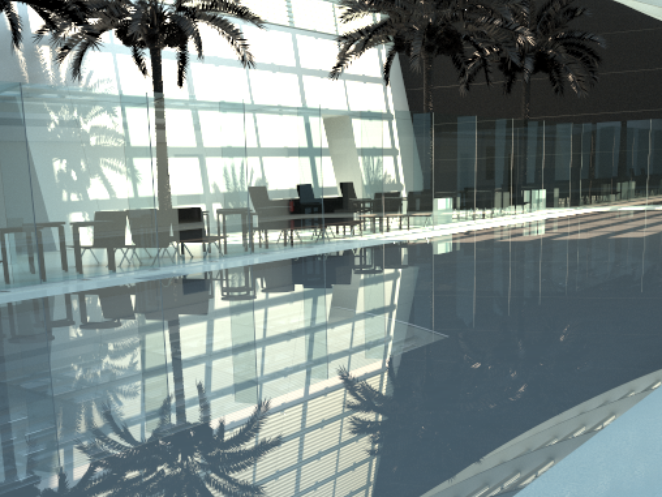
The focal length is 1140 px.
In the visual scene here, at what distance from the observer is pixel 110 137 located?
58.3 feet

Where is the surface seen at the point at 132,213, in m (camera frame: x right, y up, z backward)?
(-3.08, 0.53, -18.19)

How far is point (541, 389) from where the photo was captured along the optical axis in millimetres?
7089

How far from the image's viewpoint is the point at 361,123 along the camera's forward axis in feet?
83.0

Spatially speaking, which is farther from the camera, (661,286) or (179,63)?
(179,63)

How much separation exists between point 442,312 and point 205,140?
374 inches

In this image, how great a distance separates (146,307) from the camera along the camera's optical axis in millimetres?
13022

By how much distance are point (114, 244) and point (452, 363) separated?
10434 millimetres

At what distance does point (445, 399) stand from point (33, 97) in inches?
432

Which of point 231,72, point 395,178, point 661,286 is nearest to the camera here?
point 661,286

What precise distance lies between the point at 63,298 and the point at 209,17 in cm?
1337

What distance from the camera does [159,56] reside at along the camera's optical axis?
26.3 m

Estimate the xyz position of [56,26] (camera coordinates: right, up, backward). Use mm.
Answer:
(-5171, 4031, -22908)

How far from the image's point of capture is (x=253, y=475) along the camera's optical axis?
5147mm

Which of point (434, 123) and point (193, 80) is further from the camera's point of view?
point (193, 80)

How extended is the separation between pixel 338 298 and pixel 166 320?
7.78 feet

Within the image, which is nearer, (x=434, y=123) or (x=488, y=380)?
(x=488, y=380)

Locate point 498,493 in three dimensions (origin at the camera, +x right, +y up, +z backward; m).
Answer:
(0.71, -1.00, -4.71)

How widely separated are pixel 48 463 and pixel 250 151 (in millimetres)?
16060

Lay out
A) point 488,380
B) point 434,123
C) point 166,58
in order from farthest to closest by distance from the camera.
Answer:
point 166,58 → point 434,123 → point 488,380

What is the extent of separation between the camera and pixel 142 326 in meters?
11.2

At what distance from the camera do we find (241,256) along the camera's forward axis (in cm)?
2095

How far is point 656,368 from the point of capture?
7.71 m
